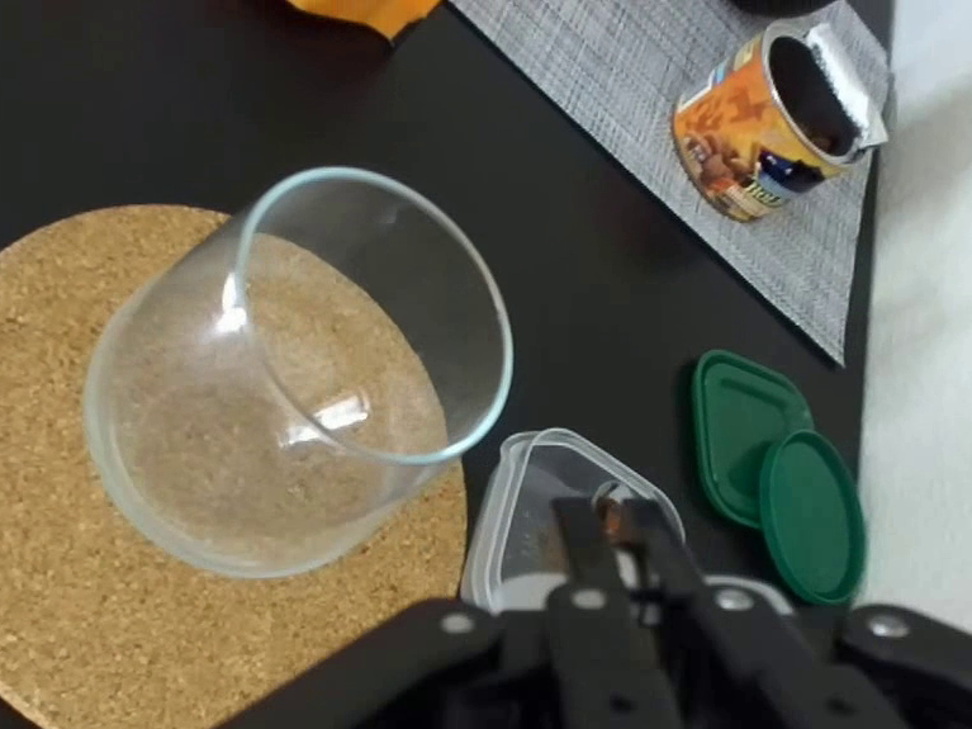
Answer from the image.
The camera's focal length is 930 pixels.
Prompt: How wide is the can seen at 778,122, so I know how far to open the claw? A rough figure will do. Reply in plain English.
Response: The can seen at 778,122 is roughly 10 centimeters across.

